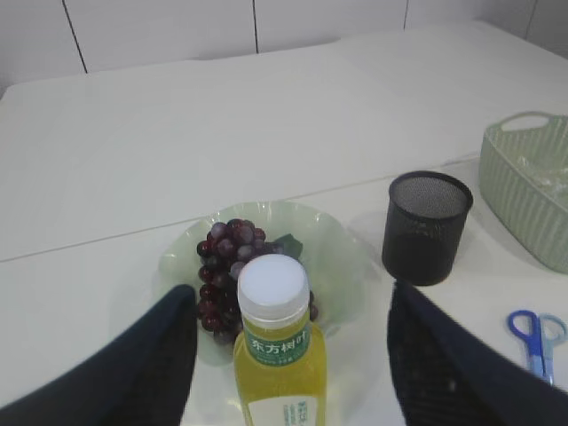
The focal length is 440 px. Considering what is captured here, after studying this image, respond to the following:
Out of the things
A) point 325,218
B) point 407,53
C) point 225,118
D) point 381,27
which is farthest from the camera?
point 381,27

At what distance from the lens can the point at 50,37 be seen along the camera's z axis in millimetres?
942

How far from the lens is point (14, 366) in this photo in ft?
1.44

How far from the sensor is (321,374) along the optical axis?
0.926ft

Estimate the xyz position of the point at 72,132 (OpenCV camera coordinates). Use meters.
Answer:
(-0.387, -0.121, 0.802)

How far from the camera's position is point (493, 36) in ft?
3.51

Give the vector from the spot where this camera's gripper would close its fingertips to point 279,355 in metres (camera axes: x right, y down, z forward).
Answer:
(-0.005, 0.060, 0.135)

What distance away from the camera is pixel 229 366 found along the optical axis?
1.379 feet

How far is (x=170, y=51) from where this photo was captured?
1025mm

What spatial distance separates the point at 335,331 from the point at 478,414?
1.275ft

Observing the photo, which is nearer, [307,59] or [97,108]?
[97,108]

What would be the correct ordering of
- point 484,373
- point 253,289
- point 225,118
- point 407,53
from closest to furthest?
1. point 484,373
2. point 253,289
3. point 225,118
4. point 407,53

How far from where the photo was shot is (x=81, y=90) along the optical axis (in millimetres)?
943

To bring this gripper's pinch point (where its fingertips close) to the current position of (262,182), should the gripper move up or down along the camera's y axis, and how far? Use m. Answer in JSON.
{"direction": "up", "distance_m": 0.057}

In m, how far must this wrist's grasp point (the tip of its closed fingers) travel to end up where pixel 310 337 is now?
0.17

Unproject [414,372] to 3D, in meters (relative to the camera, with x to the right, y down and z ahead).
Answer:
(0.029, 0.039, 0.099)

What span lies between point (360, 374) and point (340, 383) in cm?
2.2

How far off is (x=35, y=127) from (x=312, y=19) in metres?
0.66

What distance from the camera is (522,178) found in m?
0.49

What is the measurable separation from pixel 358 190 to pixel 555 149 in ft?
0.87

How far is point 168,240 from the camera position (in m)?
0.57

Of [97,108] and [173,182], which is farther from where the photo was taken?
[97,108]

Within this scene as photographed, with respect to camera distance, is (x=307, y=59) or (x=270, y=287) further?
(x=307, y=59)

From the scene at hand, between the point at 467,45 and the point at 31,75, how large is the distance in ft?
3.27

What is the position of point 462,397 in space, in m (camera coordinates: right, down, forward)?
(0.030, 0.033, 0.074)

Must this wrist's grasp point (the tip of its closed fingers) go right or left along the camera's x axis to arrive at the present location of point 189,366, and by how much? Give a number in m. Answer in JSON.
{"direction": "left", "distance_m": 0.026}

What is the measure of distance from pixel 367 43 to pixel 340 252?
2.465 feet
